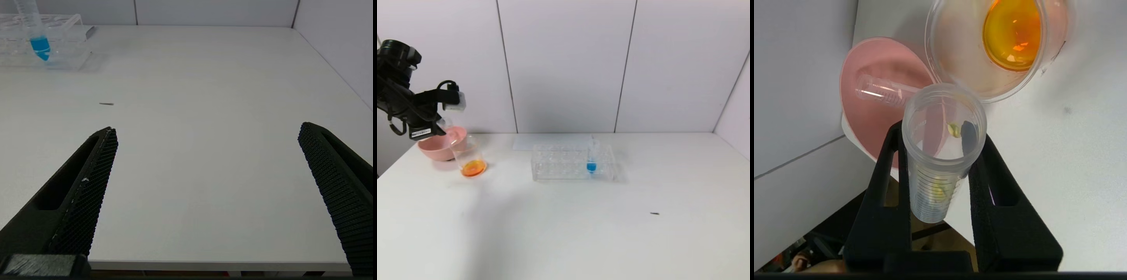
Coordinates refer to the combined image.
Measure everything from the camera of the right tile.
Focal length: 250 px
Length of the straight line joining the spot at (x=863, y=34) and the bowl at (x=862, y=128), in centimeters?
About 13 centimeters apart.

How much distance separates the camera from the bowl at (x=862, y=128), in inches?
It's roughly 13 inches from the lens.

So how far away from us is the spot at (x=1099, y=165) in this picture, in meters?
Roughly 0.26 meters.

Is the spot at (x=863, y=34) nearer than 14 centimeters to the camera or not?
no

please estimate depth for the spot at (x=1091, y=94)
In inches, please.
Depth: 9 inches.

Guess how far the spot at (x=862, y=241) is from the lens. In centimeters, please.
About 7 centimeters.

